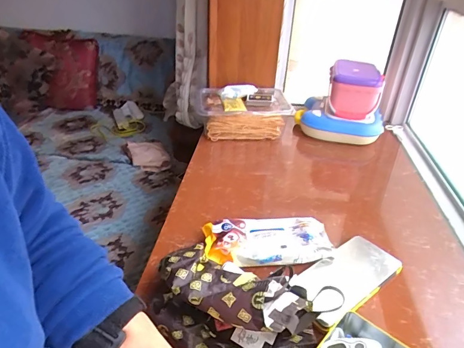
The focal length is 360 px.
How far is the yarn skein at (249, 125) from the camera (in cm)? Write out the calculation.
Edges: (205, 127), (284, 125)
Actual size ~ 27.2 cm
Apparent size = sqrt((284 - 205)**2 + (127 - 125)**2) = 79 px
Distance = focal length * actual size / apparent size = 360 * 27.2 / 79 = 123.9 cm
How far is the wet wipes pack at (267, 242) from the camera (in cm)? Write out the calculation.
Edges: (204, 248), (332, 244)
Actual size ~ 28.4 cm
Apparent size = sqrt((332 - 204)**2 + (248 - 244)**2) = 128 px
Distance = focal length * actual size / apparent size = 360 * 28.4 / 128 = 79.9 cm
